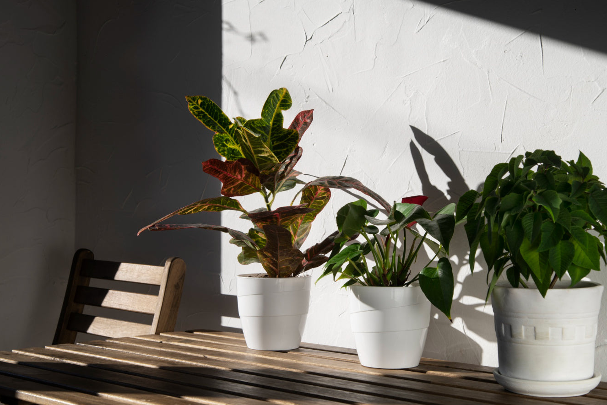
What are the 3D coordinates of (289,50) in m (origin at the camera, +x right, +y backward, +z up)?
(-0.04, -1.53, 0.41)

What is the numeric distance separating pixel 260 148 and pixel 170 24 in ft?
2.53

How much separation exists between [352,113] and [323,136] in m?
0.10

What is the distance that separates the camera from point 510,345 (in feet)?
3.01

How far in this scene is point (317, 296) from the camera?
1446 mm

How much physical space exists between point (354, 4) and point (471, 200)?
69 cm

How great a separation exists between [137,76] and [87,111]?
266mm

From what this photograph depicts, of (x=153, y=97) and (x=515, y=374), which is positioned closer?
(x=515, y=374)

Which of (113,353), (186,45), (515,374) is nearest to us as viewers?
(515,374)

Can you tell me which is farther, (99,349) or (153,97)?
(153,97)

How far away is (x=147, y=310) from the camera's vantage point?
5.21 ft

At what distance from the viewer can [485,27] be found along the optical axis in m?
1.21

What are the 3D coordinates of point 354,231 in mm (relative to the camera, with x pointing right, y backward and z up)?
(98, -1066, -56)

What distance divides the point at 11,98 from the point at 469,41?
1427mm

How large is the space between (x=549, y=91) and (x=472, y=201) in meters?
0.35

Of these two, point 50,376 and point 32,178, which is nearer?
point 50,376

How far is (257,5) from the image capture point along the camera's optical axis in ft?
5.26

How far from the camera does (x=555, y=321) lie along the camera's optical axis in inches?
34.7

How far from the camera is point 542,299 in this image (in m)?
0.89

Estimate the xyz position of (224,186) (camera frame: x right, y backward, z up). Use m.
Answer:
(-0.18, -1.27, 0.04)

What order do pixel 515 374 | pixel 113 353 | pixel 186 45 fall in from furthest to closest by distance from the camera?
pixel 186 45, pixel 113 353, pixel 515 374

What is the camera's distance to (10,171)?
180 centimetres

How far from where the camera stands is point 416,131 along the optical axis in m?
1.30
